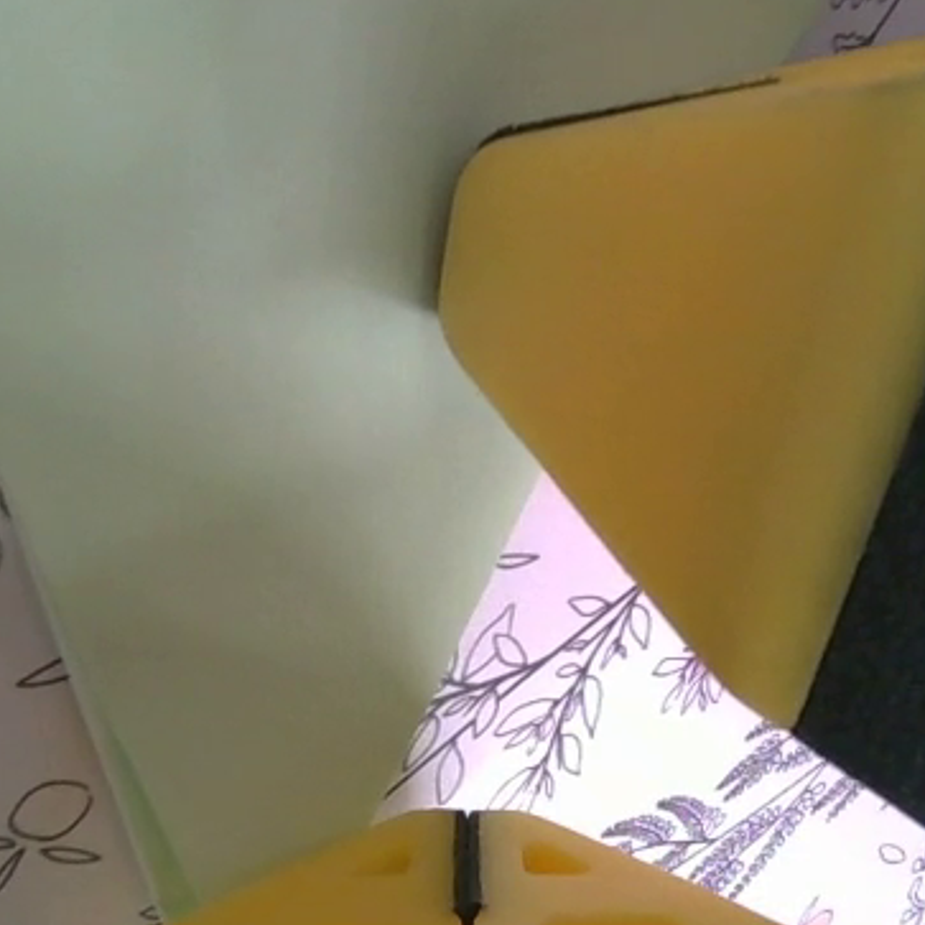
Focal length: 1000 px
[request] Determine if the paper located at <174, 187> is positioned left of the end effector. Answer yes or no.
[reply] yes
